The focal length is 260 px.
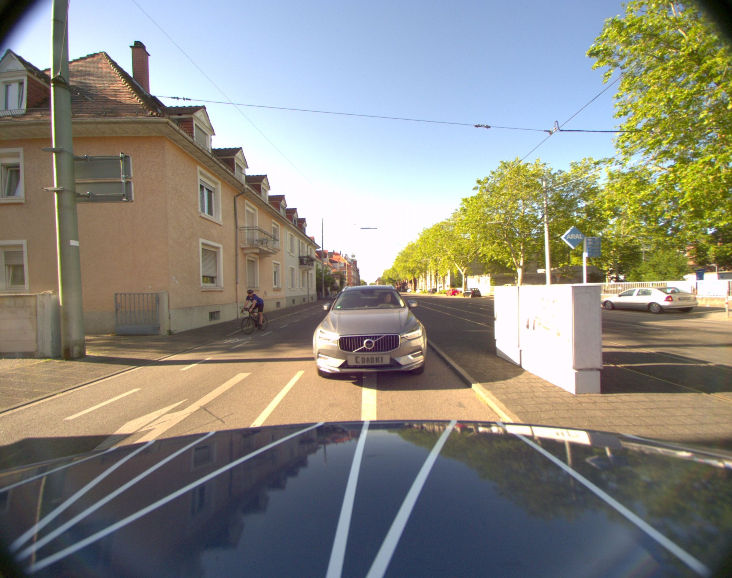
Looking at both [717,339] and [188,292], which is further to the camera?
[188,292]

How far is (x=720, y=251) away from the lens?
3533 centimetres

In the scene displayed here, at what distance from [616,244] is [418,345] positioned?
52.6m

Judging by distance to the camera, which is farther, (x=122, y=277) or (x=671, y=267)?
(x=671, y=267)

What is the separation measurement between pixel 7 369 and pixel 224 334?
5.08m

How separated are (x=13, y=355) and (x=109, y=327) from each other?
368 cm

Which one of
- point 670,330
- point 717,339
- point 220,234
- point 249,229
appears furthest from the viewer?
point 249,229

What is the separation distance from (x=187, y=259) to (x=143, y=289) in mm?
1812

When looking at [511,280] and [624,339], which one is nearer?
[624,339]

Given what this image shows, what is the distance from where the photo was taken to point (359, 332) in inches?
161

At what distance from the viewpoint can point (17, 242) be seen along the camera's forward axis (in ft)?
30.3

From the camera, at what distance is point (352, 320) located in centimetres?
497

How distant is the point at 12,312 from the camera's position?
19.0ft

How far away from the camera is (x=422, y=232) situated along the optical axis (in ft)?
201

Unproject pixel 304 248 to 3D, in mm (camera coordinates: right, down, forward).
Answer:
(-7113, -4876, 29056)

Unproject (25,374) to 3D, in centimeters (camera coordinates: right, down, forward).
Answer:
(-704, 169, 529)

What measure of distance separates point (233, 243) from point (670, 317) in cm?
2272

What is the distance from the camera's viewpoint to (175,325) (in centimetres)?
957

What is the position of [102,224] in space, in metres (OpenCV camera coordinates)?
(-9.46, -2.41, 9.19)

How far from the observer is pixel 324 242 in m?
38.7

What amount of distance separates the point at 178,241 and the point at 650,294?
23216 mm

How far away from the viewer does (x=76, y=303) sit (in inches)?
235

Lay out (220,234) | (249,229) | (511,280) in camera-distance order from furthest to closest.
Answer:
1. (511,280)
2. (249,229)
3. (220,234)
